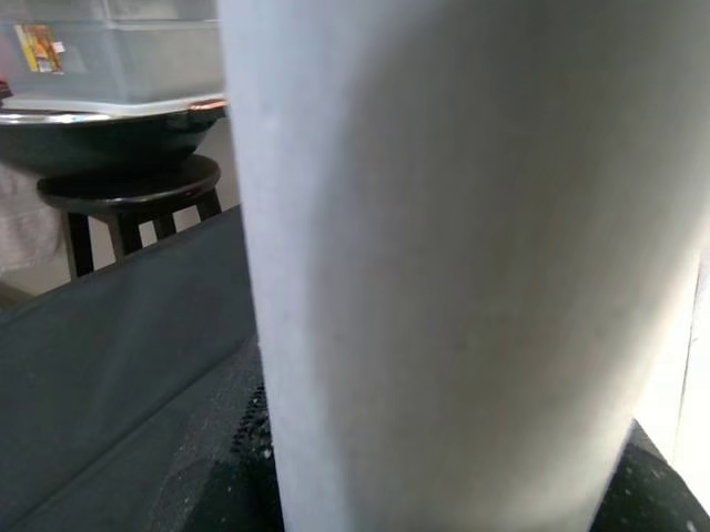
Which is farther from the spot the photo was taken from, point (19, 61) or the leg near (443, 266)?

point (19, 61)

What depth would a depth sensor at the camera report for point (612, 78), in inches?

1.5 inches

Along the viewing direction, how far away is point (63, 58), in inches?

23.5 inches

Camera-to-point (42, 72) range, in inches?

24.5 inches

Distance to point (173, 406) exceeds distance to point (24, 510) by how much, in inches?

1.9 inches

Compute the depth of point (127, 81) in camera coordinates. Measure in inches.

22.6 inches

